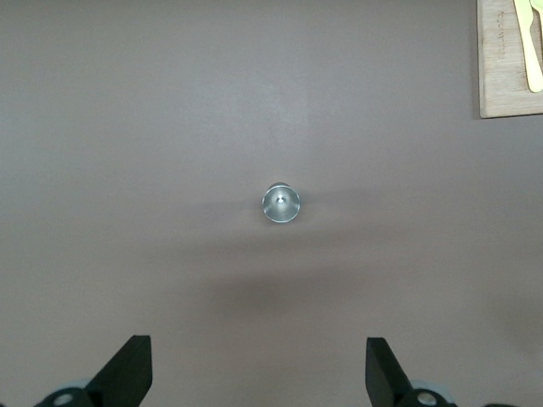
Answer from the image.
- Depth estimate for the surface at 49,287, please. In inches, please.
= 23.3
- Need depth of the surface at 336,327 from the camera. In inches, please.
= 23.7
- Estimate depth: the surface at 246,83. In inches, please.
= 21.7
